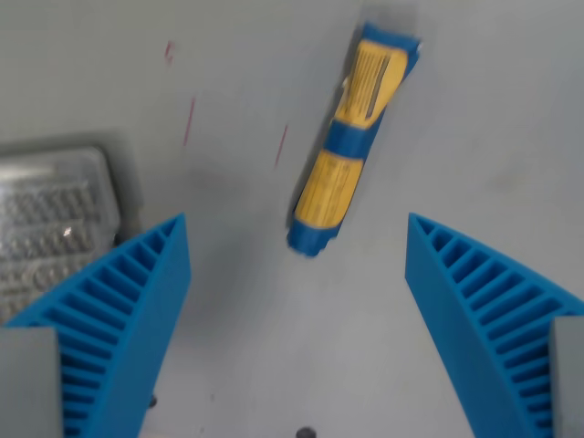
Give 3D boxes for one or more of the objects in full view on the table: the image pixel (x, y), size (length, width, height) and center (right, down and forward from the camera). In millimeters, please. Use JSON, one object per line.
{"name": "blue and yellow tube", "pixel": [382, 59], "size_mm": [150, 34, 34], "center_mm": [36, -48, 364]}

